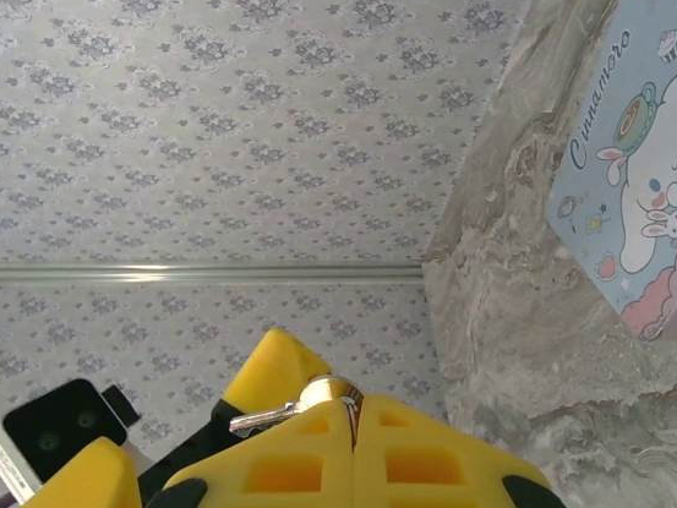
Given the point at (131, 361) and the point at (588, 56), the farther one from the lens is the point at (131, 361).
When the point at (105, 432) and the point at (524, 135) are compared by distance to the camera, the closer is the point at (105, 432).
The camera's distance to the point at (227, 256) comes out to 951 mm.
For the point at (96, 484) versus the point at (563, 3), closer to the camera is the point at (96, 484).
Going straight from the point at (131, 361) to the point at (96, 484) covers 808 mm.
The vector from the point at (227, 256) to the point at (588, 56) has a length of 722 mm.
